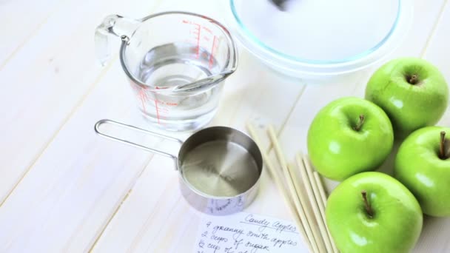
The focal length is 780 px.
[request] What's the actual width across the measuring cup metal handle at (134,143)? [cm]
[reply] 1.8
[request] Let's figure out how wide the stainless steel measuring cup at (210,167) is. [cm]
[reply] 7.7
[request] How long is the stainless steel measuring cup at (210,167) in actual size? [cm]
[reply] 15.3
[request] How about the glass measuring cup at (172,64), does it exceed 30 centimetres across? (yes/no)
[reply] no
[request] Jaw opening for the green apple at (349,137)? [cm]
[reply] 7.4
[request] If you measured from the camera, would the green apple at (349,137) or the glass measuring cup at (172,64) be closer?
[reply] green apple
